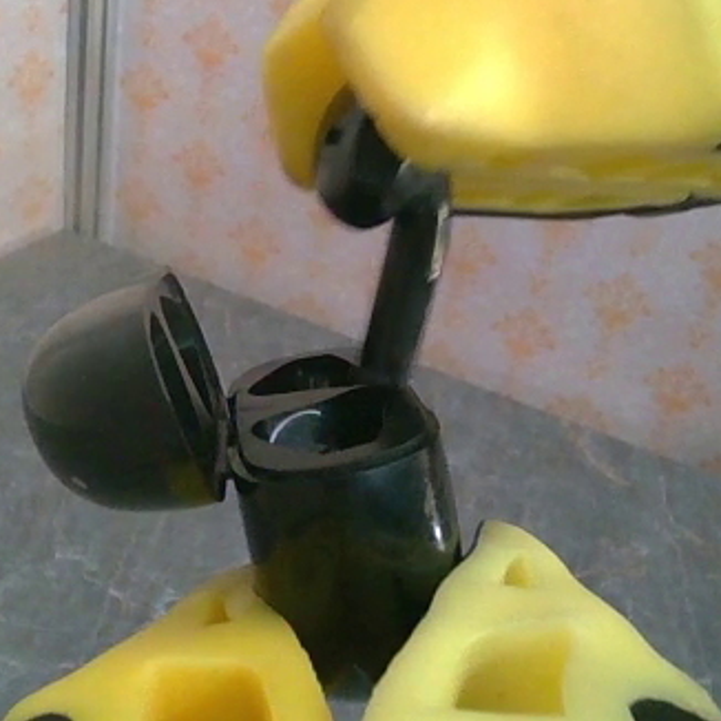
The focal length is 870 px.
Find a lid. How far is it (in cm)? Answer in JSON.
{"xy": [124, 405], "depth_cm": 7.4}
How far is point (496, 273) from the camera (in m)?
0.790
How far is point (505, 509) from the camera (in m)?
0.635
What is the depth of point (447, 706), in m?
0.062
